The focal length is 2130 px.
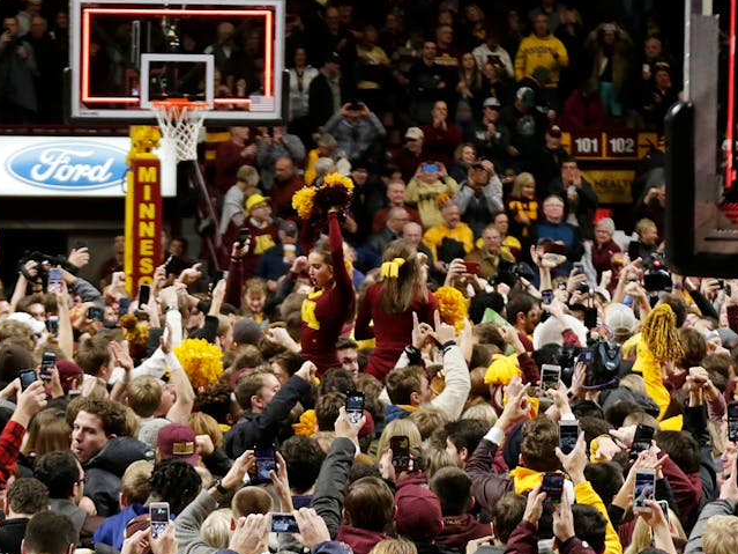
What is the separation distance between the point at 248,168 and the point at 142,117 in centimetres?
166

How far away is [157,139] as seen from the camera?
66.6ft

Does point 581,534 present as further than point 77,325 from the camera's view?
No

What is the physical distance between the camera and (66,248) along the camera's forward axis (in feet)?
78.0

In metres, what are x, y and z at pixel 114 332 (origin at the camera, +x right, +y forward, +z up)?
(-1.48, 12.30, -0.32)

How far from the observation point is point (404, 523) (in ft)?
26.4

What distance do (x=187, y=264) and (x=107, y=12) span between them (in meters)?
2.59

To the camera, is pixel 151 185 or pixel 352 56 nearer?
pixel 151 185

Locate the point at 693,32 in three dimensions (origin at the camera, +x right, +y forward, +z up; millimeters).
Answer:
(1077, 7173, 810)

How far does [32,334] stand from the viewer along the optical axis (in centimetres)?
1270

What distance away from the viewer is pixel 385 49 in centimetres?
2565

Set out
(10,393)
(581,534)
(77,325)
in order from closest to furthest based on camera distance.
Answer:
(581,534) < (10,393) < (77,325)

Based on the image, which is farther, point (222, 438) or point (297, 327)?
point (297, 327)

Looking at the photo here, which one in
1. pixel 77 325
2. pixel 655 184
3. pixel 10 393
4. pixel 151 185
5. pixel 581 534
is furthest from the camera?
pixel 655 184

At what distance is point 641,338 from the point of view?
12.3 metres

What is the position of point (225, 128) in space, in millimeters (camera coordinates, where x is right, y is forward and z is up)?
(-1636, 24272, 1690)

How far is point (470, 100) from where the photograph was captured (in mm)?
24440

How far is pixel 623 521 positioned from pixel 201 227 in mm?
14165

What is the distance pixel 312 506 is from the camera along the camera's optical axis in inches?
323

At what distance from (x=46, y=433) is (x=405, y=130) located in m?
14.9

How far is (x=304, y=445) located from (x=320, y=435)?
3.27ft

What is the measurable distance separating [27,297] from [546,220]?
806cm

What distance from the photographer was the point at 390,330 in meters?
13.2
